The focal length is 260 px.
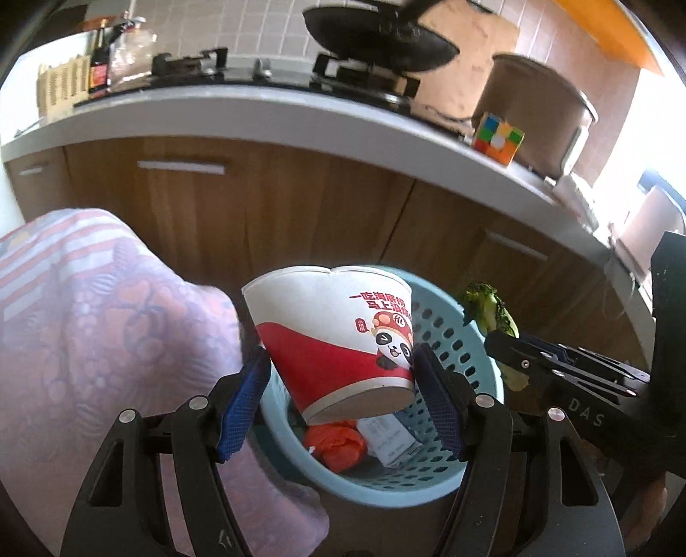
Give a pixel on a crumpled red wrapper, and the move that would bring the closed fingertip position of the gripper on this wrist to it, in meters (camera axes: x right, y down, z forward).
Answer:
(338,441), offset (-0.007, 0.165, 0.162)

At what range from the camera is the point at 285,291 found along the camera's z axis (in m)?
0.119

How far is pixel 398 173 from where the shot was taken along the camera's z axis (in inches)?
11.17

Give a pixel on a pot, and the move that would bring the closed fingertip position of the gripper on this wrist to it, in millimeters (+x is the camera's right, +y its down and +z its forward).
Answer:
(535,120), offset (373, -352, 204)

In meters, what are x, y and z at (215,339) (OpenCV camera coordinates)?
(-0.099, 0.043, 0.185)

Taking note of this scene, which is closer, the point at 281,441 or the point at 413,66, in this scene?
the point at 281,441

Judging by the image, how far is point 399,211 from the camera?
1.062ft

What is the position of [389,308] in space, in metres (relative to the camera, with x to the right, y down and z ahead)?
(0.021, 0.011, 0.120)

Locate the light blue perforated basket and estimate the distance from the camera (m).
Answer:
[463,338], 0.314 m

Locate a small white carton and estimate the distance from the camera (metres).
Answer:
(390, 436), 0.293 metres

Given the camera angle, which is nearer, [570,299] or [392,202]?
[392,202]

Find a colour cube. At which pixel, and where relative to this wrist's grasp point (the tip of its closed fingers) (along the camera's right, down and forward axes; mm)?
(497, 137), offset (196, -221, 126)

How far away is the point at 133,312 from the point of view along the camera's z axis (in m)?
0.155

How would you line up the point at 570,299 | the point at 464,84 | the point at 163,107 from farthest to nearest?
the point at 464,84 > the point at 570,299 > the point at 163,107

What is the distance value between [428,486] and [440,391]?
0.549ft

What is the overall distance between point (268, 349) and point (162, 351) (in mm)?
100

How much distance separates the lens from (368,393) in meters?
0.093

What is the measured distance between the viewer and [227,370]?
0.576ft

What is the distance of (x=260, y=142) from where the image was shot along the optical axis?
256 mm

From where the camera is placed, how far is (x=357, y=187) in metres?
0.301

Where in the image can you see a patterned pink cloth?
(94, 342)

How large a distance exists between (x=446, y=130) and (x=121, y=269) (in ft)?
1.342

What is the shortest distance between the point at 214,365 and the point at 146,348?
0.174ft
